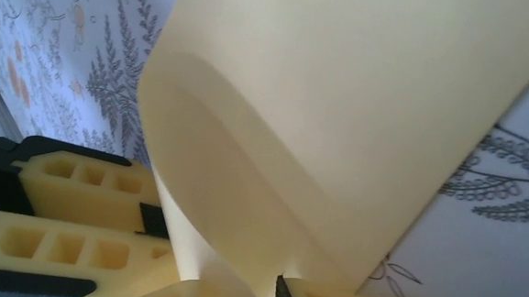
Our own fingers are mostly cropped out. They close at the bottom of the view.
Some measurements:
sideways and up-down gripper shift to the paper at [315, 69]: right by 1.7 cm, up by 5.6 cm
distance camera to the paper at [315, 69]: 8.2 cm
